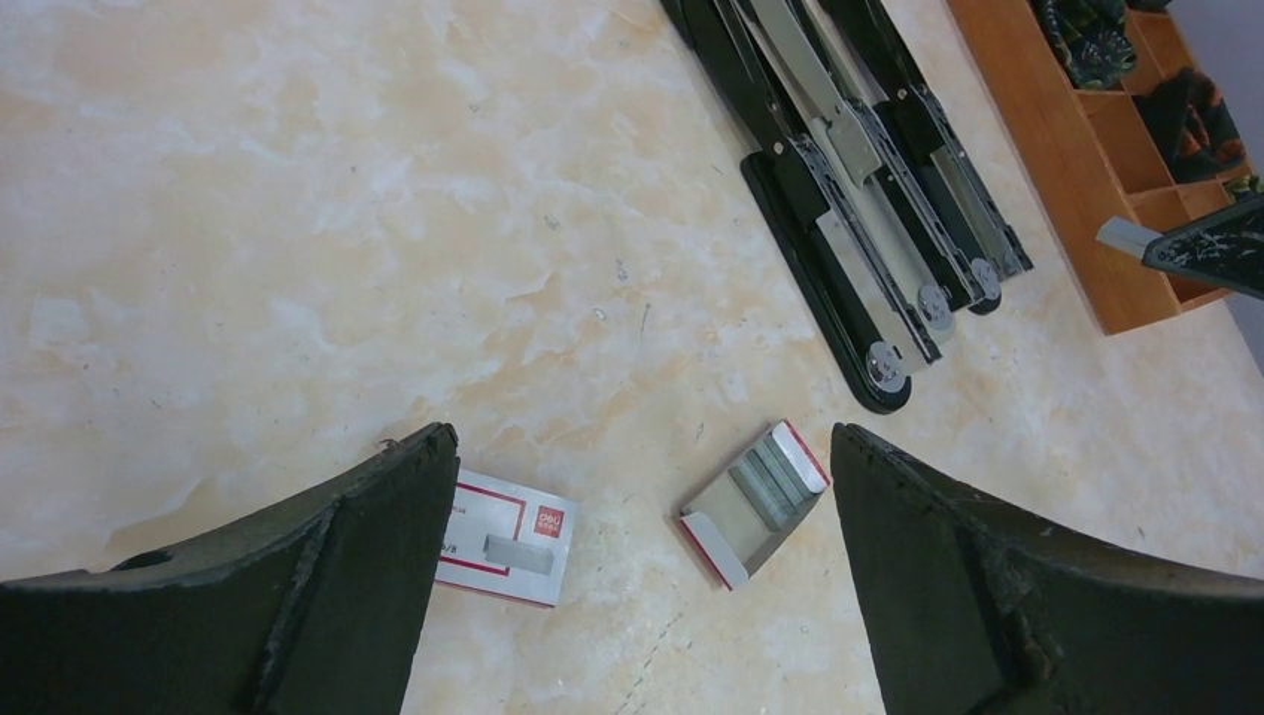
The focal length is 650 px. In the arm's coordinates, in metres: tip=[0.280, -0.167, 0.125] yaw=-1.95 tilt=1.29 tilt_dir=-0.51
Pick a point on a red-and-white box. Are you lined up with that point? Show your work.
Red-and-white box: pixel (512, 522)
Where the gripper would land if lowered straight down: (529, 508)
Gap right in the image ~ -0.007 m
Gap up in the image ~ -0.005 m
Image right, in the arm's axes = (cos(yaw), sin(yaw)) = (cos(-1.95), sin(-1.95)) = (-0.370, -0.929)
Image up, in the arm's axes = (-sin(yaw), cos(yaw)) = (0.929, -0.370)
Move = gap right * image right + gap up * image up = -0.007 * (-0.370, -0.929) + (-0.005) * (0.929, -0.370) = (-0.002, 0.008) m
New position = tip + move = (0.280, -0.167) + (-0.002, 0.008) = (0.278, -0.159) m
Length of the move = sqrt((-0.002)**2 + 0.008**2) = 0.008 m
Lined up (within 0.02 m)? 0.008 < 0.02, so yes
